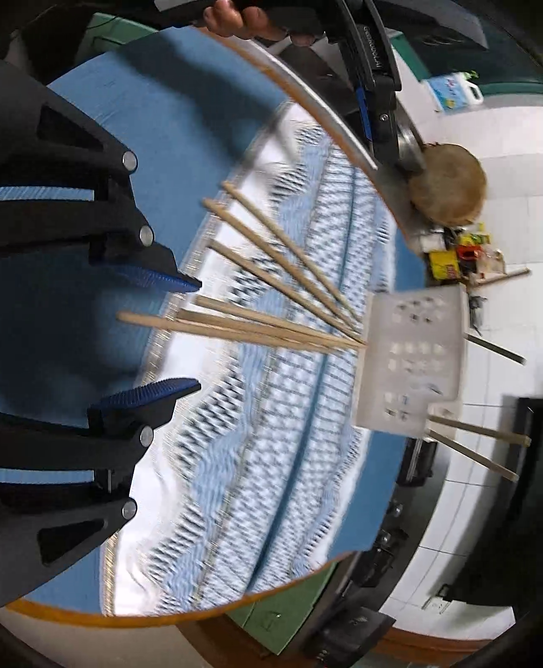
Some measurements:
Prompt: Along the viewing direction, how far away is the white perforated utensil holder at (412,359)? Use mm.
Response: 268

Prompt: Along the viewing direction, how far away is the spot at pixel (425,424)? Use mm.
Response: 236

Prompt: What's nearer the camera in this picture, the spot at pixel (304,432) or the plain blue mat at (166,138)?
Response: plain blue mat at (166,138)

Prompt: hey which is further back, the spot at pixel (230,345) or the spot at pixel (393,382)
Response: spot at pixel (393,382)

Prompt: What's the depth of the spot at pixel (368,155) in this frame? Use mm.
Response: 463

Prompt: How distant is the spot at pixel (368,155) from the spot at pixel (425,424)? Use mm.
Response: 579

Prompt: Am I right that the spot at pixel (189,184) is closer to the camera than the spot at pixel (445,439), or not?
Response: yes

